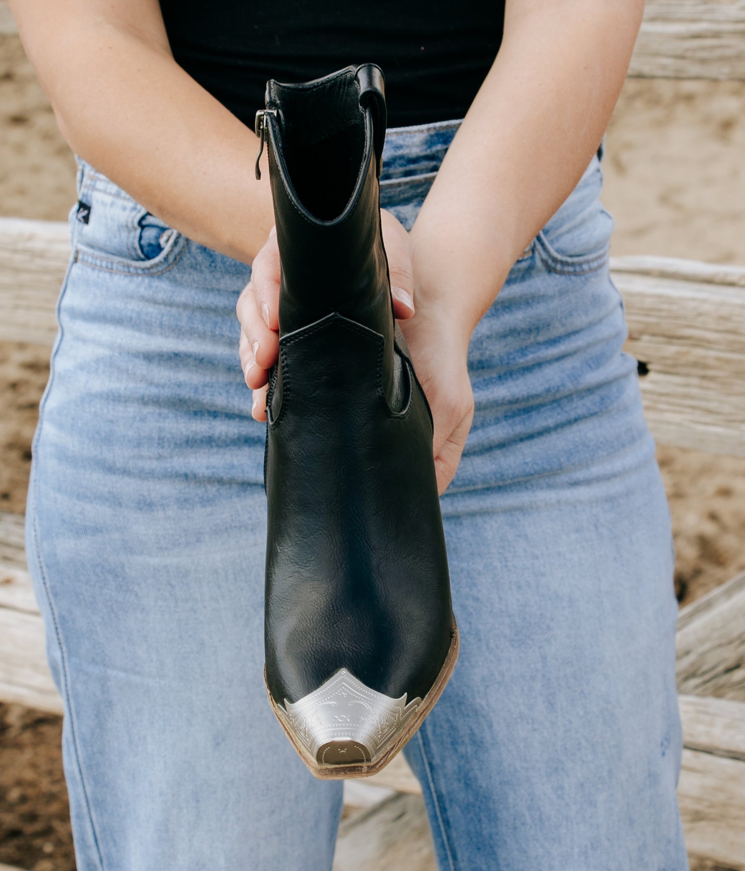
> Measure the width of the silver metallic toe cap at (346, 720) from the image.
Approx. 6.8 centimetres.
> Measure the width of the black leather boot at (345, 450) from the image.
Approx. 8.8 centimetres.
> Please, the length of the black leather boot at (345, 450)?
Approx. 37.6 centimetres.
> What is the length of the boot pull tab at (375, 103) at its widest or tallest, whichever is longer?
Approx. 6.0 centimetres.
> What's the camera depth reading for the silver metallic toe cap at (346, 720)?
Approx. 67.2 centimetres.
